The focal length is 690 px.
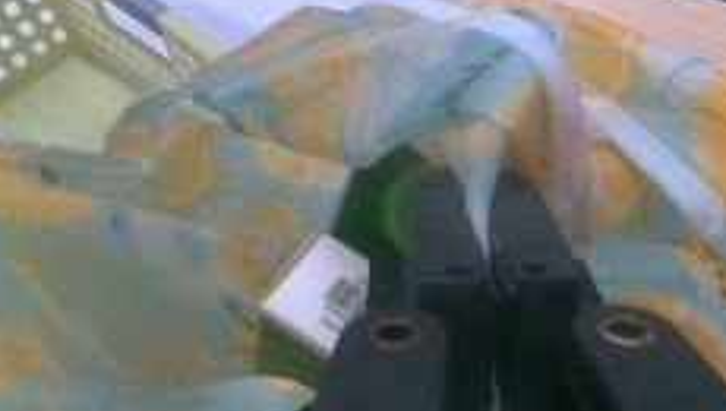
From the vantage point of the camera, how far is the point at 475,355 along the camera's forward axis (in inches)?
3.16

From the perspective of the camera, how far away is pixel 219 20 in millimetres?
479

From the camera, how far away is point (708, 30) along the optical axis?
415 millimetres

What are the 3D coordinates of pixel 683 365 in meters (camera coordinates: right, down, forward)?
(0.030, 0.015, 0.063)

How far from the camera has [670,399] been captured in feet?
0.19

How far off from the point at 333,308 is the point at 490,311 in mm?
88

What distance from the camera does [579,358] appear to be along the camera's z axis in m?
0.07

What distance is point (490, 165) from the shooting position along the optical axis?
0.333ft

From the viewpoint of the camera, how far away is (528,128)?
110 millimetres

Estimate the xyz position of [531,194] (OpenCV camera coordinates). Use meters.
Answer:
(0.024, -0.002, 0.097)

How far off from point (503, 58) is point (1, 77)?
0.42 meters

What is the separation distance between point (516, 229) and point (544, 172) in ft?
0.10

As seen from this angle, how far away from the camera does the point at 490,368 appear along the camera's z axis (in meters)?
0.08

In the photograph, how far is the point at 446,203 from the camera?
0.10 metres

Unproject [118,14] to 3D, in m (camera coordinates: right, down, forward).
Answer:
(-0.156, -0.123, 0.447)
